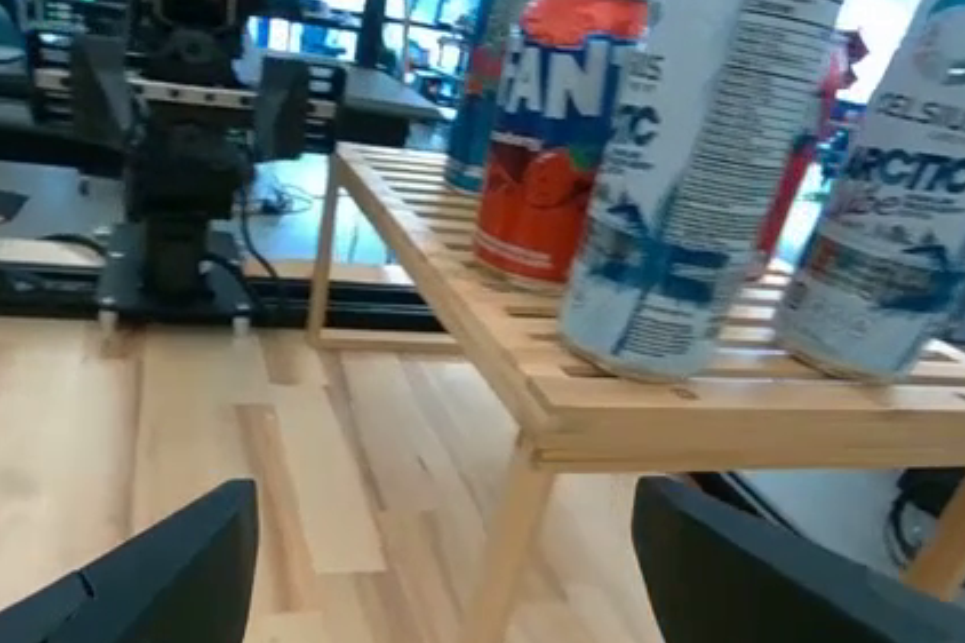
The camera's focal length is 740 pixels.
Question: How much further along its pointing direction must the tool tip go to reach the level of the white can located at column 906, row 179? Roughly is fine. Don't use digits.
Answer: One hundred seventy-eight millimetres.

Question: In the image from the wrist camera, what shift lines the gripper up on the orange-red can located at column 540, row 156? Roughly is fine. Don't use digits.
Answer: Fifty-four millimetres right / thirty-four millimetres up.

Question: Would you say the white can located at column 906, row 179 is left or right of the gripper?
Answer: Right.

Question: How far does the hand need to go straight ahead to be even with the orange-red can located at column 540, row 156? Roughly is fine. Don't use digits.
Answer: Two hundred twenty-one millimetres.

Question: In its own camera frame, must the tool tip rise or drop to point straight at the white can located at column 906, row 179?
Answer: Up.

